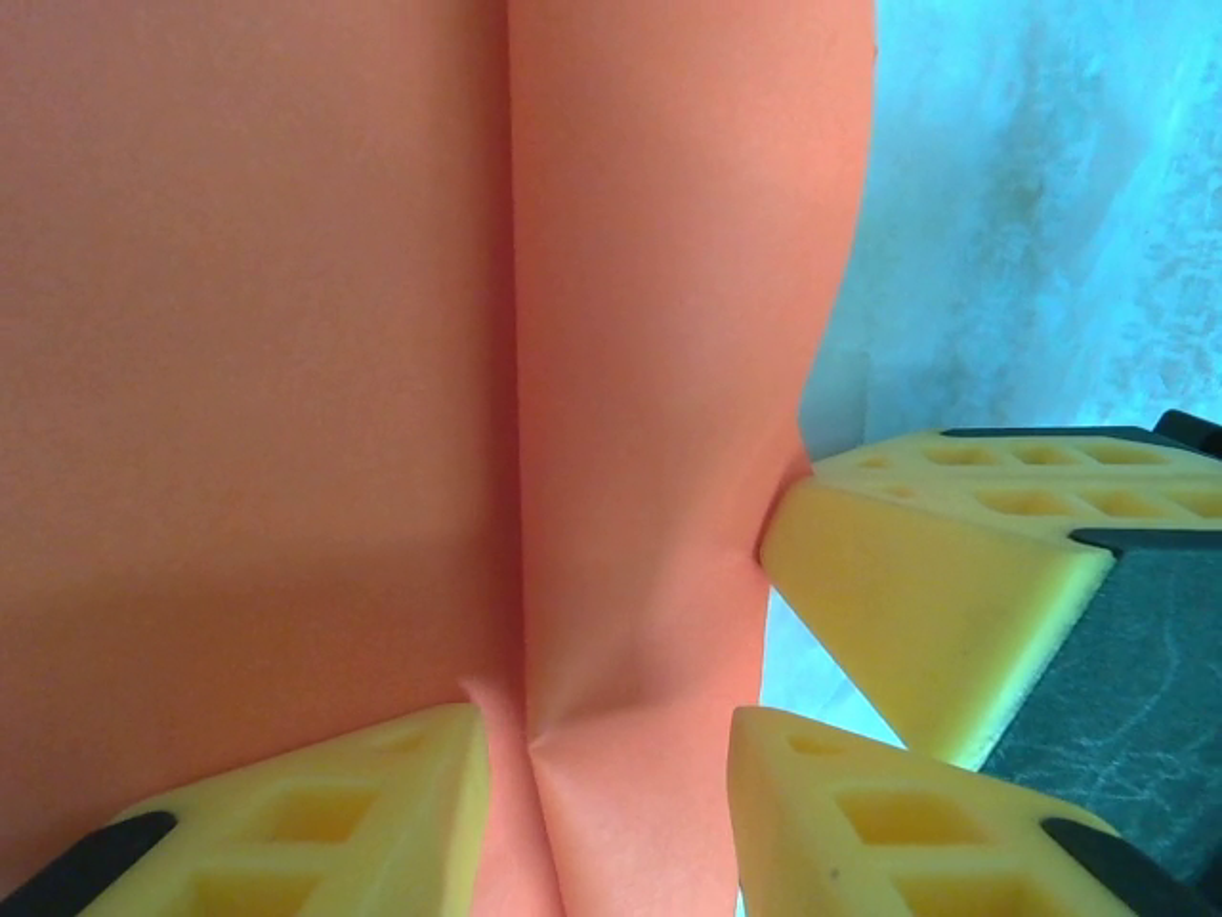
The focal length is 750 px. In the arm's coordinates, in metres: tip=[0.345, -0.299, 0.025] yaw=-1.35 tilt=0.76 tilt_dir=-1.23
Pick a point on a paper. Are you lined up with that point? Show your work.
Paper: at (285, 383)
Going straight down, the gripper lands at: (577, 718)
Gap right in the image ≈ -0.027 m
Gap up in the image ≈ 0.048 m
Image right, in the arm's axes = (cos(yaw), sin(yaw)) = (cos(-1.35), sin(-1.35)) = (0.219, -0.976)
Image up, in the arm's axes = (-sin(yaw), cos(yaw)) = (0.976, 0.219)
Move = gap right × image right + gap up × image up = -0.027 × (0.219, -0.976) + 0.048 × (0.976, 0.219) = (0.041, 0.037) m
Target = tip + move = (0.345, -0.299) + (0.041, 0.037) = (0.386, -0.262) m
Distance to move = √(0.041² + 0.037²) = 0.055 m
Lined up (within 0.02 m)? 0.055 ≥ 0.02, so no
